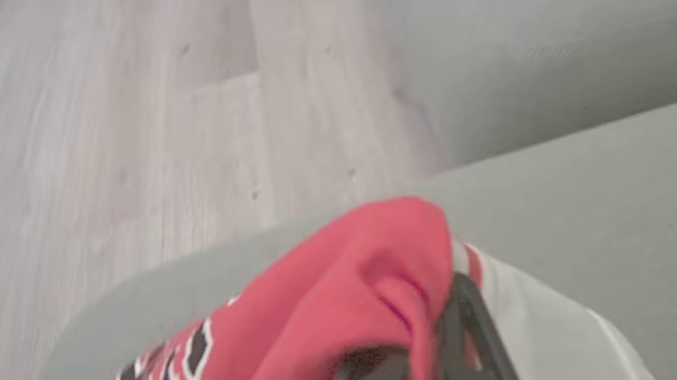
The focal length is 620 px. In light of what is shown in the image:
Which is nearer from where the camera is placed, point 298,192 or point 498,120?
point 498,120

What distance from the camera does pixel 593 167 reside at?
1.355ft

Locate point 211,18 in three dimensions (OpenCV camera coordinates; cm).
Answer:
(-26.9, -37.0, 141.9)

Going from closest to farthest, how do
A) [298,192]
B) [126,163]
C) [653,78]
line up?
[653,78] < [298,192] < [126,163]

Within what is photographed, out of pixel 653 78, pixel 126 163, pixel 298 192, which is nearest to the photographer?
pixel 653 78

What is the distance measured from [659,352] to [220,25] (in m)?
1.243

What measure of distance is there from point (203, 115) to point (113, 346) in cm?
80.8

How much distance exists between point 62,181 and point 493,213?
950mm

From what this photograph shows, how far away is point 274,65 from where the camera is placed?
1.245m

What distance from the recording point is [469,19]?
63.4cm

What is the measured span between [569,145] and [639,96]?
193mm

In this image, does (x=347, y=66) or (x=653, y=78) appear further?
(x=347, y=66)

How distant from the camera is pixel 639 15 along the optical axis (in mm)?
563

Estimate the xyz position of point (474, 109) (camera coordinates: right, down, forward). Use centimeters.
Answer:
(14.2, -8.4, 64.1)

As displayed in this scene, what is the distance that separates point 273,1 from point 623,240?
1181 mm

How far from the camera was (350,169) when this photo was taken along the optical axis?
3.280 ft

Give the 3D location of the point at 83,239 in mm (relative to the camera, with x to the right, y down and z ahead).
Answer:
(-401, 81, 1038)

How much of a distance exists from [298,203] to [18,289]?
0.448 m

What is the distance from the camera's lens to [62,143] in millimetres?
1229

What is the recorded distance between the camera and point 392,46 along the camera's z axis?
3.930 feet

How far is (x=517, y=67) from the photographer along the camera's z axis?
58.8 centimetres

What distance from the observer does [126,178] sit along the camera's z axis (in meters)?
1.114
